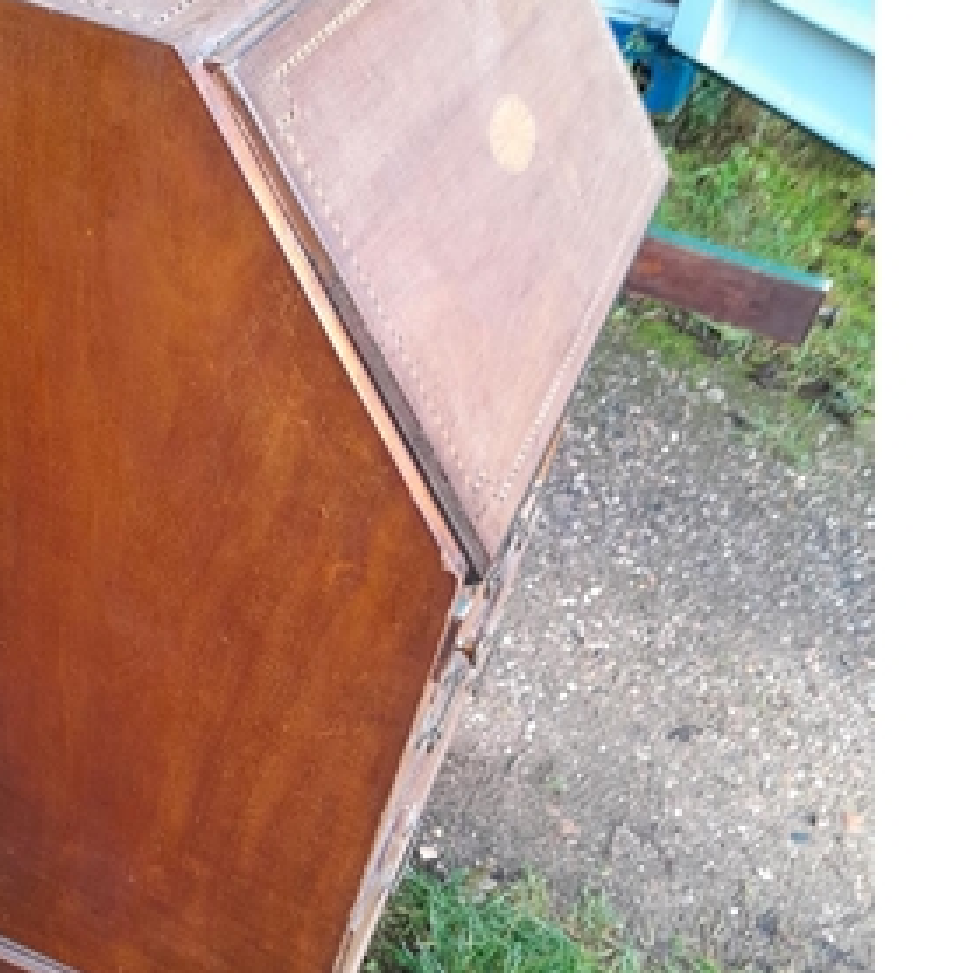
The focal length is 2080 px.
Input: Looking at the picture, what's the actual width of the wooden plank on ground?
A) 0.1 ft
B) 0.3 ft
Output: B) 0.3 ft
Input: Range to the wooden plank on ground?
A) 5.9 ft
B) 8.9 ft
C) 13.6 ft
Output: B) 8.9 ft
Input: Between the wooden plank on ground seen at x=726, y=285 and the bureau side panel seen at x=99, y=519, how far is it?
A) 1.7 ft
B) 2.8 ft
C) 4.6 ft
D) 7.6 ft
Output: C) 4.6 ft
